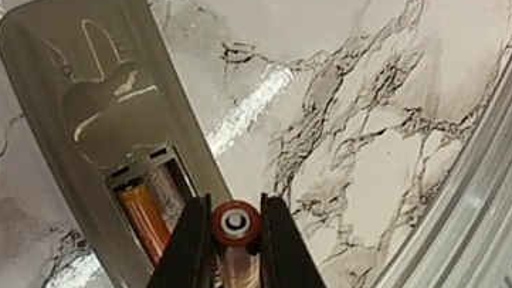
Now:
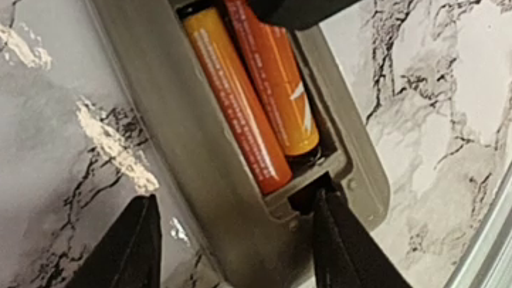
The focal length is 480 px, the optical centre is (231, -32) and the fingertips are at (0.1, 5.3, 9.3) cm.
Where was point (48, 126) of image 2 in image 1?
[25, 243]
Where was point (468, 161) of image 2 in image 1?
[351, 259]
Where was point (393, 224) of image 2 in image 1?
out of view
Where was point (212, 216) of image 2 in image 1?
out of view
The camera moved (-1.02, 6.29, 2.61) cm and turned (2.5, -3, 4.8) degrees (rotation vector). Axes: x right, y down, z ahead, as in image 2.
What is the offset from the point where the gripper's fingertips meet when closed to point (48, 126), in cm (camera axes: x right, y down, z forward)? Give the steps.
In image 1: (25, 243)
Lens distortion: too large to triangulate
Depth by eye ≈ 10.1 cm
Right of the camera ≈ -4.2 cm
Down from the camera ≈ 3.6 cm
Offset = (right, down, depth) − fingertips = (-4.2, 3.6, 10.1) − (0.1, 5.3, 9.3) = (-4.3, -1.7, 0.8) cm
Between the fingers? maybe
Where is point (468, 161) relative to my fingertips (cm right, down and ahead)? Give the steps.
In image 1: (351, 259)
Lens distortion: too large to triangulate
Depth by eye ≈ 14.3 cm
Right of the camera ≈ 8.2 cm
Down from the camera ≈ 6.6 cm
Offset = (right, down, depth) − fingertips = (8.2, 6.6, 14.3) − (0.1, 5.3, 9.3) = (8.1, 1.3, 5.0) cm
Between the fingers? no
